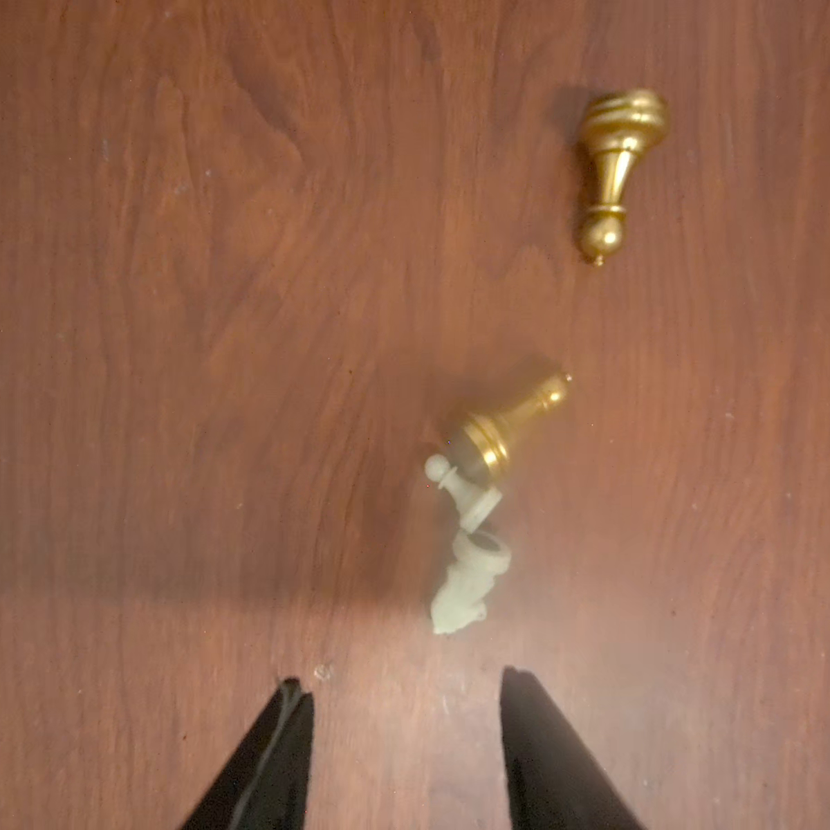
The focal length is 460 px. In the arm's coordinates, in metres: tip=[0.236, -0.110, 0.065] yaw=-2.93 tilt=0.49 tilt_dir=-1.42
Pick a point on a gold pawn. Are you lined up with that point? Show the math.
Gold pawn: at (626, 119)
Going straight down, the gripper lands at: (409, 587)
Offset right in the picture ≈ 0.063 m
Offset up in the picture ≈ 0.134 m
Picture right, in the arm's axes = (cos(yaw), sin(yaw)) = (cos(-2.93), sin(-2.93)) = (-0.978, -0.210)
Picture up, in the arm's axes = (-sin(yaw), cos(yaw)) = (0.210, -0.978)
Move = offset right × picture right + offset up × picture up = 0.063 × (-0.978, -0.210) + 0.134 × (0.210, -0.978) = (-0.033, -0.144) m
Goal = tip + move = (0.236, -0.110) + (-0.033, -0.144) = (0.203, -0.254) m
Distance to move = √((-0.033)² + (-0.144)²) = 0.148 m
Lined up (within 0.02 m)? 0.148 ≥ 0.02, so no
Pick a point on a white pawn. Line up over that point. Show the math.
White pawn: at (474, 499)
Going straight down, the gripper lands at: (409, 587)
Offset right in the picture ≈ 0.019 m
Offset up in the picture ≈ 0.029 m
Picture right, in the arm's axes = (cos(yaw), sin(yaw)) = (cos(-2.93), sin(-2.93)) = (-0.978, -0.210)
Picture up, in the arm's axes = (-sin(yaw), cos(yaw)) = (0.210, -0.978)
Move = offset right × picture right + offset up × picture up = 0.019 × (-0.978, -0.210) + 0.029 × (0.210, -0.978) = (-0.012, -0.032) m
Goal = tip + move = (0.236, -0.110) + (-0.012, -0.032) = (0.224, -0.142) m
Distance to move = √((-0.012)² + (-0.032)²) = 0.034 m
Lined up to begin with (within 0.02 m)? 0.034 ≥ 0.02, so no
